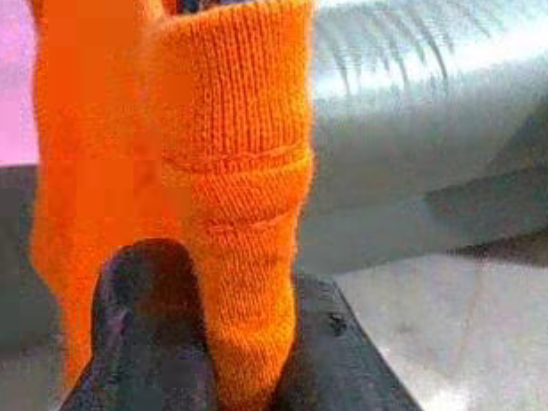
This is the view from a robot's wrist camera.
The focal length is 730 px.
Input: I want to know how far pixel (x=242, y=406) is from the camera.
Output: Approximately 6.8 cm
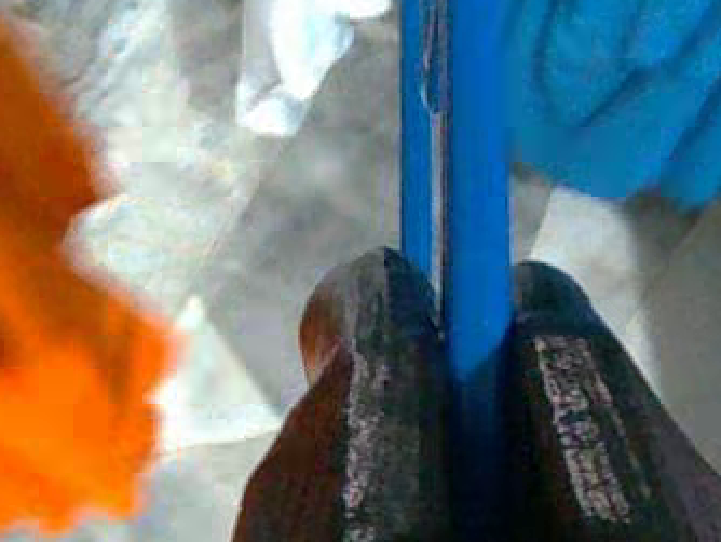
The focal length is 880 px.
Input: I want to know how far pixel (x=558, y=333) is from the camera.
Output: Approximately 7.4 cm
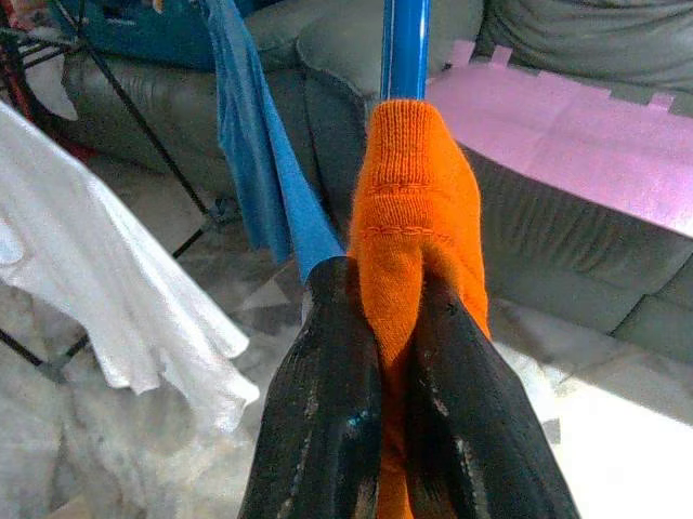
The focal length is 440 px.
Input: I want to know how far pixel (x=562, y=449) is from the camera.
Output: Approximately 82.1 cm
